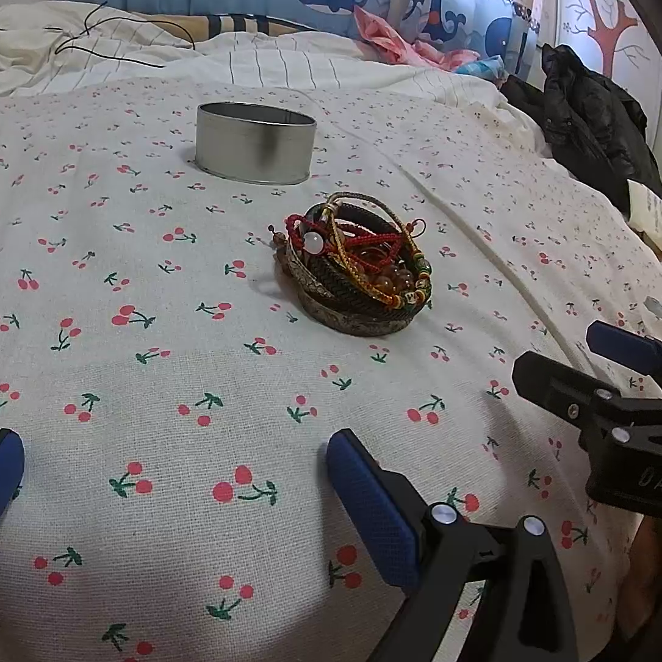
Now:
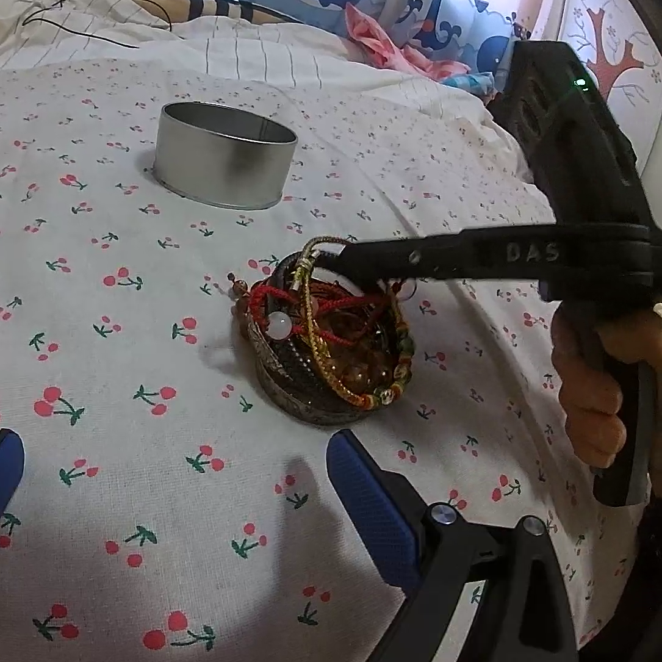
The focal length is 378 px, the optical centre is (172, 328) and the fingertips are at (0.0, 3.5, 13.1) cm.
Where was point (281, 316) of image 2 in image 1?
[314, 235]
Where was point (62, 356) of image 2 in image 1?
[133, 287]
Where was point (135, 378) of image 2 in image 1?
[196, 299]
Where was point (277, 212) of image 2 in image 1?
[306, 186]
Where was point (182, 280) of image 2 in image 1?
[229, 234]
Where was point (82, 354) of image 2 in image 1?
[149, 285]
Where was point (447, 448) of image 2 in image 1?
[477, 354]
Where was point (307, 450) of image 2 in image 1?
[348, 349]
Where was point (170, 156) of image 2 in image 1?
[209, 146]
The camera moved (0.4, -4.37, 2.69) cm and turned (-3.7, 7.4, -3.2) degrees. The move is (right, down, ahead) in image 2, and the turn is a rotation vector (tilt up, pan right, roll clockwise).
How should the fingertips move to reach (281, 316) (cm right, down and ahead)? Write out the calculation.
Match in image 1: (314, 235)
Lens distortion: small
With the camera's turn undone = (314, 235) rotated by (3.7, -7.4, 3.2) degrees = (268, 220)
Parallax in y = 220 − 316 = -96 px
Pixels from centre = 220 − 328 = -108 px
Depth = (focal length × move down − pixels from centre × move ahead) / parallax = (378 × (-4.37) − (-108) × 2.69) / (-96) = (-1651.86 − (-290.52)) / (-96) = -1361.34 / (-96) = 14.2 cm
Right of the camera = (x − centre x) × depth / focal length = (281 − 172) × 14.2 / 378 = 4.1 cm
Down from the camera = (y − centre y) × depth / focal length = (316 − 328) × 14.2 / 378 = -0.5 cm
Offset = (right, down, depth) − fingertips = (4.1, -0.5, 14.2) − (0.0, 3.5, 13.1) = (4.1, -4.0, 1.1) cm
Between the fingers? no
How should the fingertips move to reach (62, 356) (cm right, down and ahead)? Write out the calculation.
Match in image 1: (133, 287)
Lens distortion: small
With the camera's turn undone = (133, 287) rotated by (3.7, -7.4, 3.2) degrees = (85, 257)
Parallax in y = 257 − 356 = -99 px
Pixels from centre = 257 − 328 = -71 px
Depth = (focal length × move down − pixels from centre × move ahead) / parallax = (378 × (-4.37) − (-71) × 2.69) / (-99) = (-1651.86 − (-190.99)) / (-99) = -1460.87 / (-99) = 14.8 cm
Right of the camera = (x − centre x) × depth / focal length = (62 − 172) × 14.8 / 378 = -4.3 cm
Down from the camera = (y − centre y) × depth / focal length = (356 − 328) × 14.8 / 378 = 1.1 cm
Offset = (right, down, depth) − fingertips = (-4.3, 1.1, 14.8) − (0.0, 3.5, 13.1) = (-4.3, -2.4, 1.7) cm
Between the fingers? no
